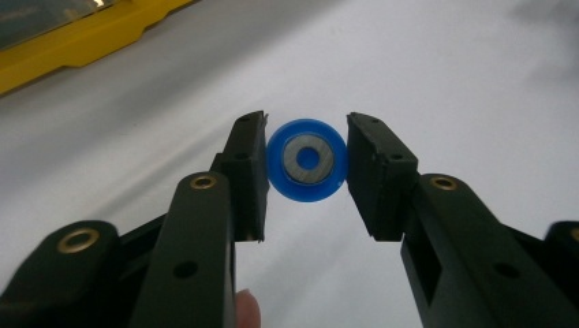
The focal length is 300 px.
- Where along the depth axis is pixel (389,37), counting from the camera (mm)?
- Maybe 274 millimetres.
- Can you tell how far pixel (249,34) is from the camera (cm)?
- Roughly 25.6 centimetres from the viewpoint.
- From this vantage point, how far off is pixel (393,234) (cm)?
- I'd say 9.0 centimetres.
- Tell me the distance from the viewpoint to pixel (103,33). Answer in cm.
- The depth is 21.4 centimetres.
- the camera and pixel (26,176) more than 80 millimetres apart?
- Yes
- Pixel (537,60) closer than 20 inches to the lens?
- Yes
